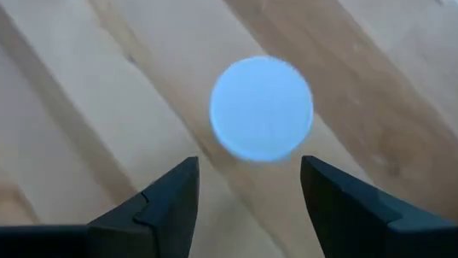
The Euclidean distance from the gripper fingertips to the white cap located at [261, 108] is 4.3 centimetres.
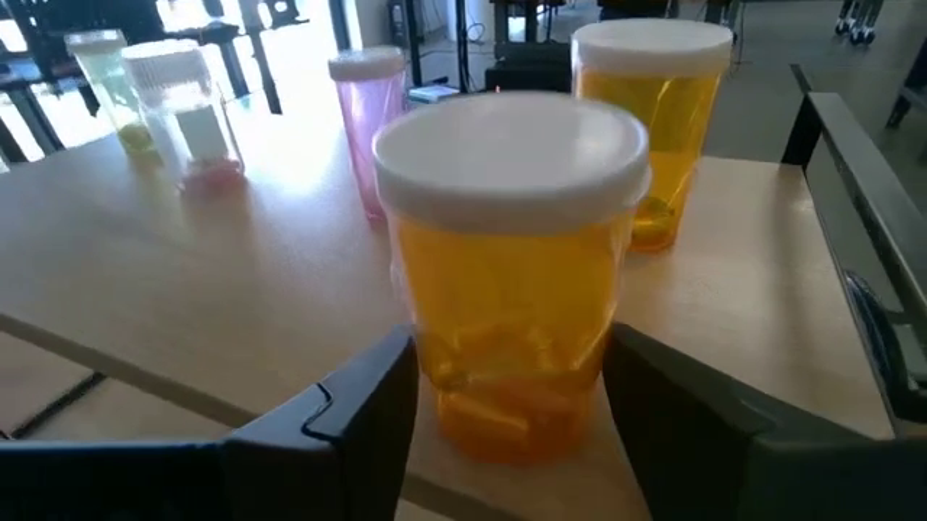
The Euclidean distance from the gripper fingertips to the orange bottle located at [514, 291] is 3.7 centimetres.
